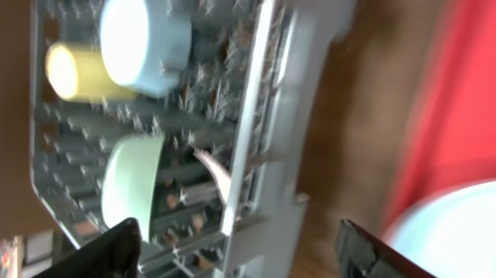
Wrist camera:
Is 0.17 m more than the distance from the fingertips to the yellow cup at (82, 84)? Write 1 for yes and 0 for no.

0

